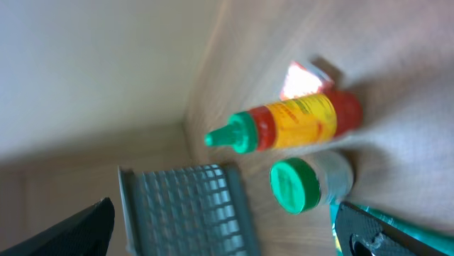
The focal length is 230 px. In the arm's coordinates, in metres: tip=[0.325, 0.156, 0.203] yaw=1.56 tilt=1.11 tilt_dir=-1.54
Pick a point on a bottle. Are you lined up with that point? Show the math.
Bottle: at (298, 121)
Where the gripper would land if it went straight down: right of the picture
Offset right in the picture ≈ -0.089 m
Offset up in the picture ≈ -0.023 m
Picture right, in the arm's axes = (cos(yaw), sin(yaw)) = (cos(1.56), sin(1.56)) = (0.011, 1.000)
Picture up, in the arm's axes = (-sin(yaw), cos(yaw)) = (-1.000, 0.011)
Move = offset right * picture right + offset up * picture up = -0.089 * (0.011, 1.000) + (-0.023) * (-1.000, 0.011) = (0.022, -0.089) m
Target = tip + move = (0.325, 0.156) + (0.022, -0.089) = (0.347, 0.067) m
Length of the move = sqrt(0.022^2 + (-0.089)^2) = 0.092 m
Lined up (within 0.02 m)? 0.092 >= 0.02, so no
